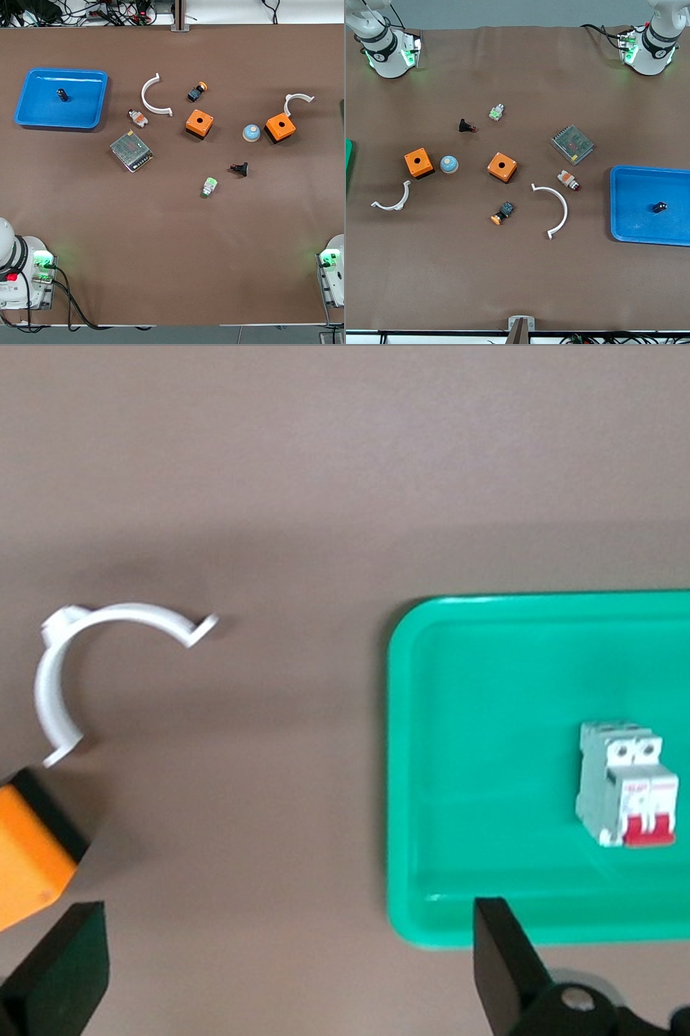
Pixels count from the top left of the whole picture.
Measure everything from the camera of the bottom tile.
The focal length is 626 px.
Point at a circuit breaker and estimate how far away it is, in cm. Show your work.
Position in the image: (626, 783)
Endpoints: (626, 724), (626, 846)
Size in the image = 846 - 724 = 122 px
Physical size ≈ 8.1 cm
Distance = focal length · physical size / size in the image = 626 · 8.1 / 122 = 41.6 cm
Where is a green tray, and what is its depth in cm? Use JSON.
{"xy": [457, 777], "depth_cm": 45.2}
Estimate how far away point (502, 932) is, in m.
0.13
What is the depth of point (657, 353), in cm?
37.0
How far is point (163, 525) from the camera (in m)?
0.40
